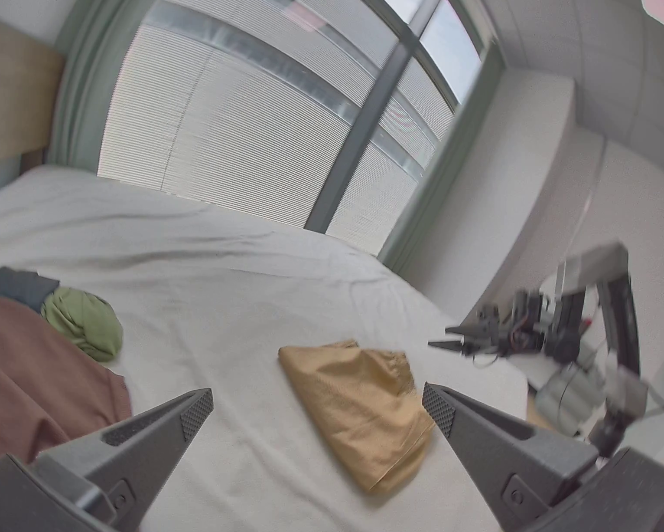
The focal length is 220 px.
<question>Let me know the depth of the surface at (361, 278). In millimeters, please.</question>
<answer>I'd estimate 1001 mm.</answer>
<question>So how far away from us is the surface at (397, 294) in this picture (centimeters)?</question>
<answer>I'd say 105.3 cm.</answer>
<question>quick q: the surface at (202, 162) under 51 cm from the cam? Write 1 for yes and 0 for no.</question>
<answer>0</answer>
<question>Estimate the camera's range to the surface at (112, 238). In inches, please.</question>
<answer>The surface at (112, 238) sits about 14.7 in away.</answer>
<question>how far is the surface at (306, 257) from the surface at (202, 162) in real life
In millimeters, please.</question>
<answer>Around 759 mm, point to point.</answer>
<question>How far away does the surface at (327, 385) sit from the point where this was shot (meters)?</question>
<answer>Looks like 0.304 m.</answer>
